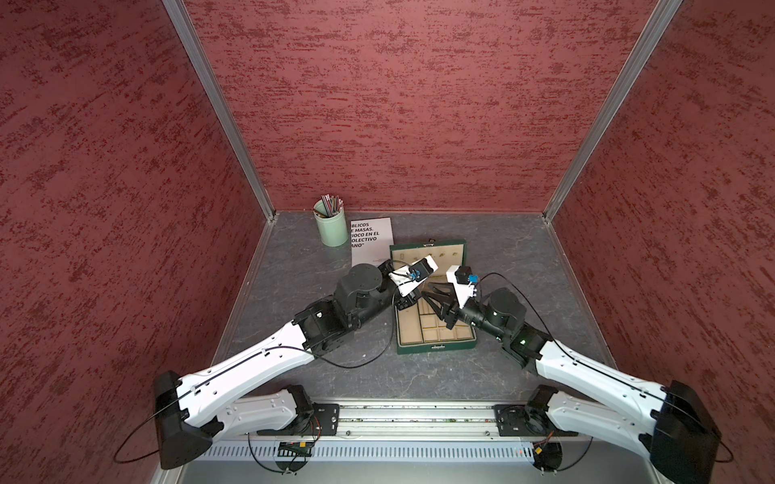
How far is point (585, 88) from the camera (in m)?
0.878
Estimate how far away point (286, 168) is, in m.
1.098
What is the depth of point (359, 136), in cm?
99.1
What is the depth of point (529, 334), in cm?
59.8
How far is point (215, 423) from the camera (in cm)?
46.5
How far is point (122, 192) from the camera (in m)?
0.598
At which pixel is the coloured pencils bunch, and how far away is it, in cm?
(331, 205), 106.3 cm
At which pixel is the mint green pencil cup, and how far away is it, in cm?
(333, 231), 108.7 cm
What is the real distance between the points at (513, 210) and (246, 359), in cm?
115.6
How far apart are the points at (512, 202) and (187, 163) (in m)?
1.137
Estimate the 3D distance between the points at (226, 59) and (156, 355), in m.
0.789
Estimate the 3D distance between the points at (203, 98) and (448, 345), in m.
1.011
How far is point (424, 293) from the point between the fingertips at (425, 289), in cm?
2.2
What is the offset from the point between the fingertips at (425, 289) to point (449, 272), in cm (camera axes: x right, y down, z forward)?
4.3, -5.4, -8.8
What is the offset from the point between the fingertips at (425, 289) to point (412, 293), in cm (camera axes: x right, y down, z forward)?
-4.0, -1.9, -15.5
